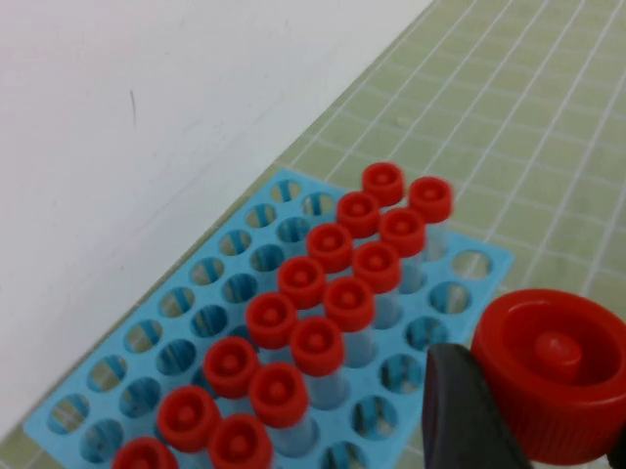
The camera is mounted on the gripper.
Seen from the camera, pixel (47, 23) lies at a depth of 34.9 centimetres.
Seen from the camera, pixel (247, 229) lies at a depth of 45.4 centimetres.
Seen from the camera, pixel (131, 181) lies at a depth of 43.8 centimetres.
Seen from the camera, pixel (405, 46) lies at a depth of 69.4 centimetres.
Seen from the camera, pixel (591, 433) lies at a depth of 10.2 centimetres.
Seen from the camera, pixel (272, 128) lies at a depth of 55.7 centimetres.
